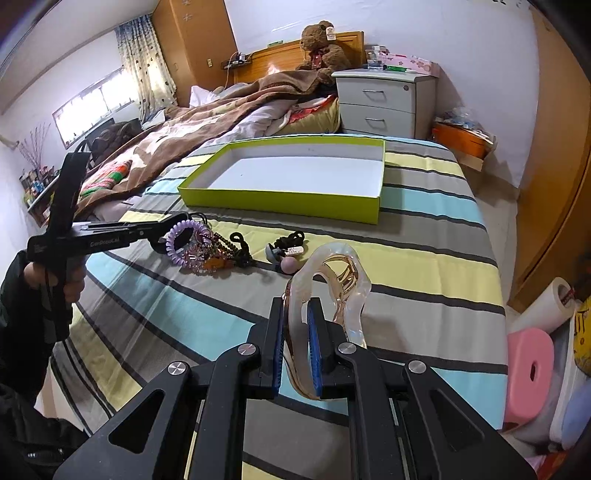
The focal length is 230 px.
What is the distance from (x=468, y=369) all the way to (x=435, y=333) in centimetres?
4.1

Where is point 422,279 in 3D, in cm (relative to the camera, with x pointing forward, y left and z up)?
(16.9, -10.8, -2.6)

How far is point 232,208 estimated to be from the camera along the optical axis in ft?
0.940

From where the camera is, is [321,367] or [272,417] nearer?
[321,367]

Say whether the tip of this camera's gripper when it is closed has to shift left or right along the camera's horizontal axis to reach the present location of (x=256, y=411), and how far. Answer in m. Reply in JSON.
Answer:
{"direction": "left", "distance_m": 0.026}

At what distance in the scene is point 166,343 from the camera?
0.170 m

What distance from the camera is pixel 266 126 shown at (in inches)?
32.65

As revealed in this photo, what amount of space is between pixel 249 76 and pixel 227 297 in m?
2.287

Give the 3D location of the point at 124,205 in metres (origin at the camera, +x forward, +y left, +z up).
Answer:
(0.546, 0.518, 0.129)

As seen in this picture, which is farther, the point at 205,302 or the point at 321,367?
the point at 205,302

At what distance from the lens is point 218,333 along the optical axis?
0.566ft

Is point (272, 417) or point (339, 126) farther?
point (339, 126)

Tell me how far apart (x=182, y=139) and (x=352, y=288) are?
93.7 centimetres

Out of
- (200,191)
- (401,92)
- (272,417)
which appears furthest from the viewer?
(401,92)

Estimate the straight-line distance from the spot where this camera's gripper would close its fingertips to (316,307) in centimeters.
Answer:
2.3

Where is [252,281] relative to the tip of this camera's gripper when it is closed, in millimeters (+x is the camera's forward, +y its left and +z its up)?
(75, 39, 6)

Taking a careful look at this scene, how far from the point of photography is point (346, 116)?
969 mm

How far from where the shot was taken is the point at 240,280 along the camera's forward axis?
0.680ft

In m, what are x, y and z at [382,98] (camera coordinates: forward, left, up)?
(0.773, -0.385, 0.647)

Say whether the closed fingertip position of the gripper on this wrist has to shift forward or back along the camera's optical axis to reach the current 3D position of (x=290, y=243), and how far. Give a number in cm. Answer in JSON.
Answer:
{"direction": "forward", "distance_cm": 8.1}

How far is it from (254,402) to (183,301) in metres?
0.121

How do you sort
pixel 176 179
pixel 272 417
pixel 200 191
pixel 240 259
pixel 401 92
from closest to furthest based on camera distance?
1. pixel 272 417
2. pixel 240 259
3. pixel 200 191
4. pixel 176 179
5. pixel 401 92

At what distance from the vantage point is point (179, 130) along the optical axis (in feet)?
3.504

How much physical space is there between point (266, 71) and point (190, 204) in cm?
191.7

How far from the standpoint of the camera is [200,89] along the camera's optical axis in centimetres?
162.7

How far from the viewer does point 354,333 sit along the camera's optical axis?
11.5cm

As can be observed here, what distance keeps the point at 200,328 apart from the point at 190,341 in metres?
0.015
